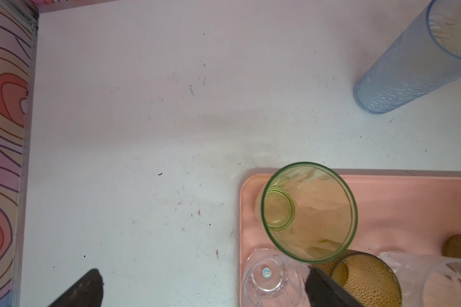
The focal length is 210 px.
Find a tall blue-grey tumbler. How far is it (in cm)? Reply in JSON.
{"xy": [451, 42], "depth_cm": 25.4}
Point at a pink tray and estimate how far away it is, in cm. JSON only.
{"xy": [413, 211], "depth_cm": 30.6}
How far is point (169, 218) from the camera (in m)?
0.339
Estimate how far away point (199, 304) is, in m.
0.313
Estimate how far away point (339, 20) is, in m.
0.373
